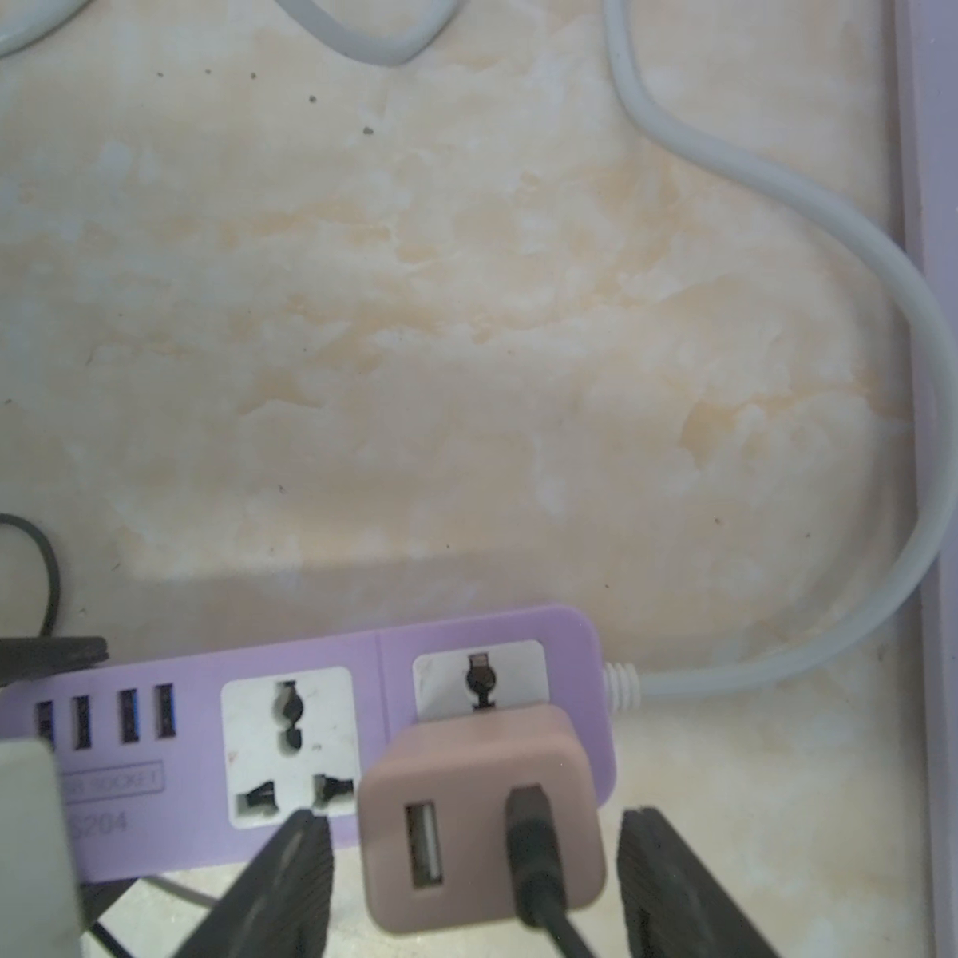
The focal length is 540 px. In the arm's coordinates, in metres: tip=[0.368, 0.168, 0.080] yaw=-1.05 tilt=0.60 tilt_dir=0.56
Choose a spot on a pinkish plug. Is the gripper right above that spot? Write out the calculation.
Pinkish plug: pixel (476, 758)
Spot straight below the gripper: (478, 799)
Gap right in the picture ~ 0.000 m
Gap up in the picture ~ 0.006 m
Picture right, in the arm's axes = (cos(yaw), sin(yaw)) = (cos(-1.05), sin(-1.05)) = (0.498, -0.867)
Picture up, in the arm's axes = (-sin(yaw), cos(yaw)) = (0.867, 0.498)
Move = gap right * picture right + gap up * picture up = 0.000 * (0.498, -0.867) + 0.006 * (0.867, 0.498) = (0.005, 0.003) m
Goal = tip + move = (0.368, 0.168) + (0.005, 0.003) = (0.373, 0.171) m
Length of the move = sqrt(0.005**2 + 0.003**2) = 0.006 m
Lined up (within 0.02 m)? 0.006 < 0.02, so yes
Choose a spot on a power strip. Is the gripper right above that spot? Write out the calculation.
Power strip: pixel (374, 688)
Spot straight below the gripper: (478, 799)
Gap right in the picture ~ -0.026 m
Gap up in the picture ~ 0.011 m
Picture right, in the arm's axes = (cos(yaw), sin(yaw)) = (cos(-1.05), sin(-1.05)) = (0.498, -0.867)
Picture up, in the arm's axes = (-sin(yaw), cos(yaw)) = (0.867, 0.498)
Move = gap right * picture right + gap up * picture up = -0.026 * (0.498, -0.867) + 0.011 * (0.867, 0.498) = (-0.003, 0.028) m
Goal = tip + move = (0.368, 0.168) + (-0.003, 0.028) = (0.365, 0.196) m
Length of the move = sqrt((-0.003)**2 + 0.028**2) = 0.028 m
Lined up (within 0.02 m)? 0.028 >= 0.02, so no
